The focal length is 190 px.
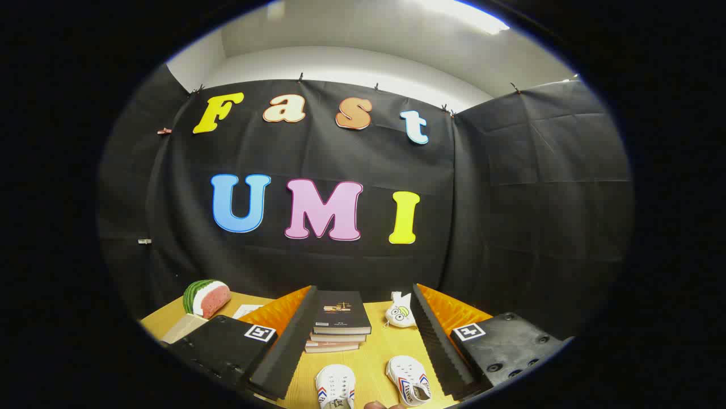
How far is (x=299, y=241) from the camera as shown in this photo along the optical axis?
85.5 centimetres

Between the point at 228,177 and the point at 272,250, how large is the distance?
0.499 metres

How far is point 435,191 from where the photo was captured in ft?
3.520

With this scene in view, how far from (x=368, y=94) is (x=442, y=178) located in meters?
0.784

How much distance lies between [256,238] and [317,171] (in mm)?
494

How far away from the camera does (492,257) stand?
0.817m

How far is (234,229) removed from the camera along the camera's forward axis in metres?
0.764

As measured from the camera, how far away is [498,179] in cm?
84.5

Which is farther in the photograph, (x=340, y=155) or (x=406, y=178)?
(x=406, y=178)

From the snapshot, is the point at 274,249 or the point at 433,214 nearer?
the point at 274,249

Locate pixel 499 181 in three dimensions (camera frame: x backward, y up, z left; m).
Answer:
(-0.836, 0.194, -0.730)

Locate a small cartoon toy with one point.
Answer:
[400, 313]

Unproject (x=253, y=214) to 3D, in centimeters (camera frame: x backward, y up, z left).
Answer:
(-79.5, -1.4, 56.5)

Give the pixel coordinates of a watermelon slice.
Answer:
[206,297]

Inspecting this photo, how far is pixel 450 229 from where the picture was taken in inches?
43.93

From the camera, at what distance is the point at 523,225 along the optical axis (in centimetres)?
67.7

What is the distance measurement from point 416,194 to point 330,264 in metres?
0.639

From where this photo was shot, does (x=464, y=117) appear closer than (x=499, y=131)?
No

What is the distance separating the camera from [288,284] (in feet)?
2.709
